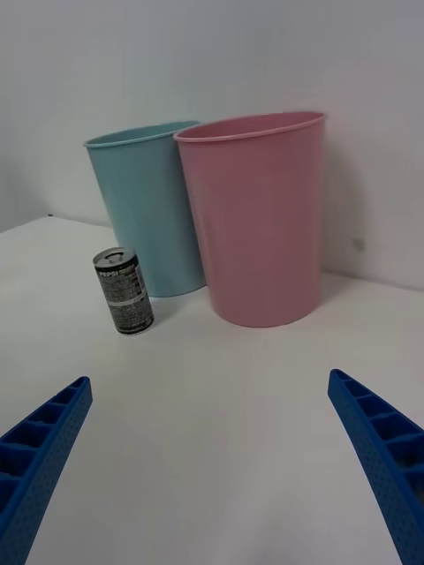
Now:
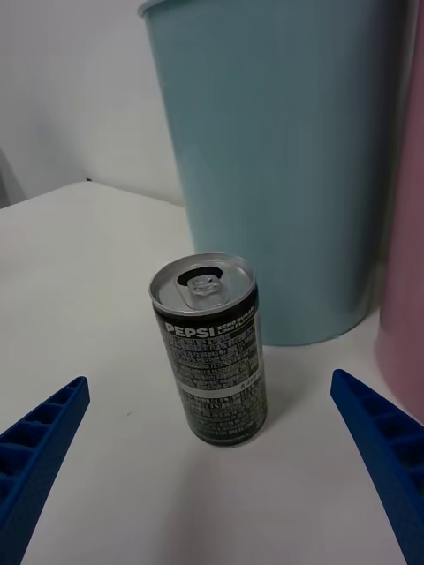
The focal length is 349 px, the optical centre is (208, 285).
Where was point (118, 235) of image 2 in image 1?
[76, 251]
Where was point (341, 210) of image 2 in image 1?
[179, 226]
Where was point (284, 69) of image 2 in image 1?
[141, 173]
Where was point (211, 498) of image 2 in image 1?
[124, 350]
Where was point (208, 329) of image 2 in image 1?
[115, 272]
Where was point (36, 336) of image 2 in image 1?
[30, 308]
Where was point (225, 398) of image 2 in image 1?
[128, 305]
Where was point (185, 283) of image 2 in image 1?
[107, 258]
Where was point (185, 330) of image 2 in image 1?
[107, 273]
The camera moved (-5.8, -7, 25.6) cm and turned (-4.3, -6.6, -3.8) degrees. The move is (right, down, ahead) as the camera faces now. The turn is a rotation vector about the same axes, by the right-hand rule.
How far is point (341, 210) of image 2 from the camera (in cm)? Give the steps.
Same point in image 1: (179, 226)
Lens distortion: small
Without the rotation = (179, 226) rotated by (4.3, 6.6, 3.8) degrees = (224, 198)
Disparity in x = 224 - 341 = -117 px
Pixels from centre = 224 - 208 = 16 px
Depth = (focal length * move right - pixels from centre * move ahead) / disparity = (349 * (-5.8) - 16 * 25.6) / (-117) = (-2024.2 - 409.6) / (-117) = -2433.8 / (-117) = 20.8 cm
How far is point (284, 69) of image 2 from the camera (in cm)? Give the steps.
Same point in image 1: (141, 173)
Lens distortion: small
Without the rotation = (141, 173) rotated by (4.3, 6.6, 3.8) degrees = (189, 142)
Disparity in x = 189 - 284 = -95 px
Pixels from centre = 189 - 208 = -19 px
Depth = (focal length * move right - pixels from centre * move ahead) / disparity = (349 * (-5.8) - (-19) * 25.6) / (-95) = (-2024.2 - (-486.4)) / (-95) = -1537.8 / (-95) = 16.2 cm
